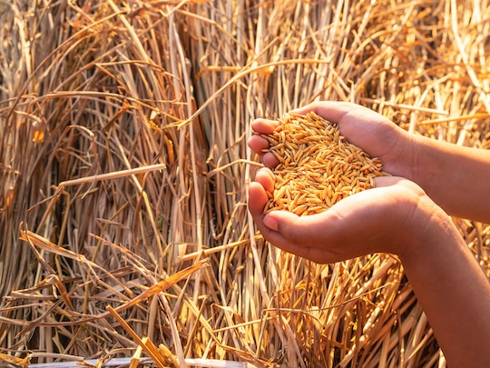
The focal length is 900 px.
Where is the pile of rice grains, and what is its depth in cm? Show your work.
Location: (316, 165)
Edge pixels: (269, 150), (385, 174)
Span in pixels = √((385 - 269)² + (174 - 150)²) = 118 px
Real span ≈ 10.5 cm
Distance = focal length · real span / span in pixels = 900 · 10.5 / 118 = 80.1 cm
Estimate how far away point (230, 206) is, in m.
0.88
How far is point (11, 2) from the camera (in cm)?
107.7
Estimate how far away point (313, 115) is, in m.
0.83
